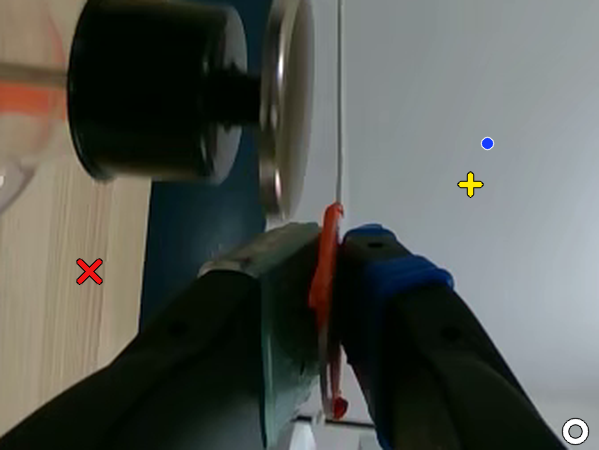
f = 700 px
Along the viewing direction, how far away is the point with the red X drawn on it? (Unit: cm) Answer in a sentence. Looking through the camera, the point with the red X drawn on it is about 44.1 centimeters away.
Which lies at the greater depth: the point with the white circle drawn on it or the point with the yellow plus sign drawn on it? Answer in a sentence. Given the point with the white circle drawn on it and the point with the yellow plus sign drawn on it, the farther one from the lens is the point with the white circle drawn on it.
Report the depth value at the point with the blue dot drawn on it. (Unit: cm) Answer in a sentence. The distance between the lens and the point with the blue dot drawn on it is 133.6 centimeters.
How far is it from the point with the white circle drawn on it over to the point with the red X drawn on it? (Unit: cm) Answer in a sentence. In the real scene, the point with the white circle drawn on it and the point with the red X drawn on it are separated by 240.8 centimeters, point to point.
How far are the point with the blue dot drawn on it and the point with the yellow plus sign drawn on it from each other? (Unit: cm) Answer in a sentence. Measured in 3D, the distance from the point with the blue dot drawn on it to the point with the yellow plus sign drawn on it is 14.1 centimeters.
